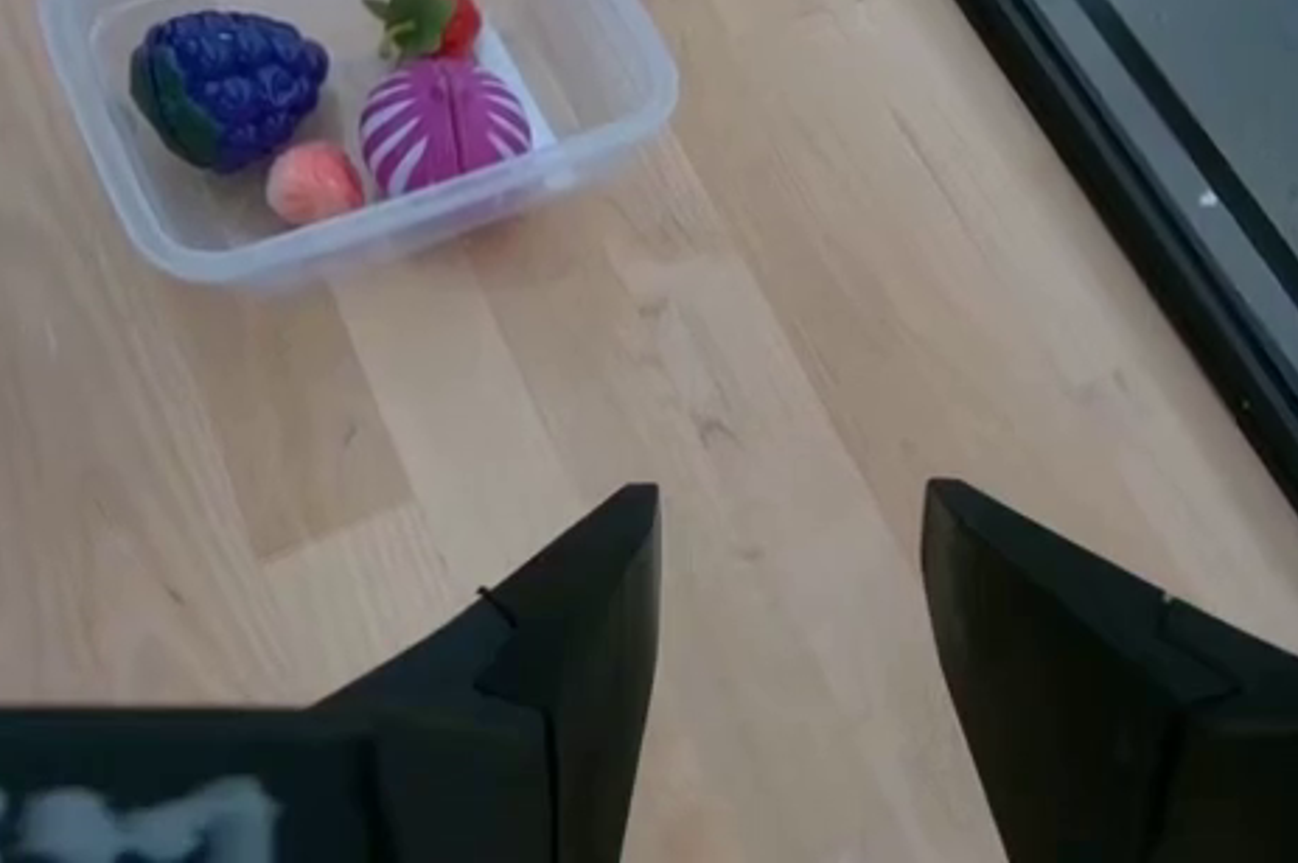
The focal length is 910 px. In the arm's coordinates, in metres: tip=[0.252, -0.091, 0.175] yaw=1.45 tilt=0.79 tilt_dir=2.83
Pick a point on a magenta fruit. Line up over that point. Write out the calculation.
Magenta fruit: at (447, 130)
Where the gripper would land: (623, 668)
Error right in the image ≈ -0.067 m
Error up in the image ≈ 0.159 m
Image right, in the arm's axes = (cos(yaw), sin(yaw)) = (cos(1.45), sin(1.45)) = (0.121, 0.993)
Image up, in the arm's axes = (-sin(yaw), cos(yaw)) = (-0.993, 0.121)
Move = error right * image right + error up * image up = -0.067 * (0.121, 0.993) + 0.159 * (-0.993, 0.121) = (-0.166, -0.047) m
New position = tip + move = (0.252, -0.091) + (-0.166, -0.047) = (0.086, -0.138) m
Distance to move = sqrt((-0.166)^2 + (-0.047)^2) = 0.173 m
Lined up before moving (within 0.02 m)? 0.173 >= 0.02, so no
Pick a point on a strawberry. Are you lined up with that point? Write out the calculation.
Strawberry: at (424, 9)
Where the gripper would land: (623, 668)
Error right in the image ≈ -0.082 m
Error up in the image ≈ 0.217 m
Image right, in the arm's axes = (cos(yaw), sin(yaw)) = (cos(1.45), sin(1.45)) = (0.121, 0.993)
Image up, in the arm's axes = (-sin(yaw), cos(yaw)) = (-0.993, 0.121)
Move = error right * image right + error up * image up = -0.082 * (0.121, 0.993) + 0.217 * (-0.993, 0.121) = (-0.225, -0.055) m
New position = tip + move = (0.252, -0.091) + (-0.225, -0.055) = (0.027, -0.146) m
Distance to move = sqrt((-0.225)^2 + (-0.055)^2) = 0.232 m
Lined up (within 0.02 m)? 0.232 >= 0.02, so no
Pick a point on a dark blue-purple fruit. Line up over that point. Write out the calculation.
Dark blue-purple fruit: at (228, 85)
Where the gripper would land: (623, 668)
Error right in the image ≈ -0.133 m
Error up in the image ≈ 0.163 m
Image right, in the arm's axes = (cos(yaw), sin(yaw)) = (cos(1.45), sin(1.45)) = (0.121, 0.993)
Image up, in the arm's axes = (-sin(yaw), cos(yaw)) = (-0.993, 0.121)
Move = error right * image right + error up * image up = -0.133 * (0.121, 0.993) + 0.163 * (-0.993, 0.121) = (-0.178, -0.112) m
New position = tip + move = (0.252, -0.091) + (-0.178, -0.112) = (0.074, -0.203) m
Distance to move = sqrt((-0.178)^2 + (-0.112)^2) = 0.210 m
Lined up before moving (within 0.02 m)? 0.210 >= 0.02, so no
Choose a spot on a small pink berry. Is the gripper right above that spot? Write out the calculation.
Small pink berry: at (312, 183)
Where the gripper would land: (623, 668)
Error right in the image ≈ -0.108 m
Error up in the image ≈ 0.142 m
Image right, in the arm's axes = (cos(yaw), sin(yaw)) = (cos(1.45), sin(1.45)) = (0.121, 0.993)
Image up, in the arm's axes = (-sin(yaw), cos(yaw)) = (-0.993, 0.121)
Move = error right * image right + error up * image up = -0.108 * (0.121, 0.993) + 0.142 * (-0.993, 0.121) = (-0.154, -0.090) m
New position = tip + move = (0.252, -0.091) + (-0.154, -0.090) = (0.098, -0.181) m
Distance to move = sqrt((-0.154)^2 + (-0.090)^2) = 0.178 m
Lined up (within 0.02 m)? 0.178 >= 0.02, so no
